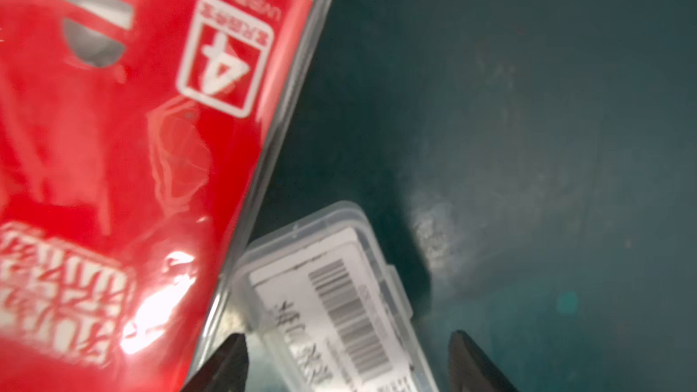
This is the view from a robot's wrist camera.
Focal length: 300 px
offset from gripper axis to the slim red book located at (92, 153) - 0.063 metres left / 0.060 metres up
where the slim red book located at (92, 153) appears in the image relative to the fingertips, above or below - above
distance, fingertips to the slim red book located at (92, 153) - 0.088 metres
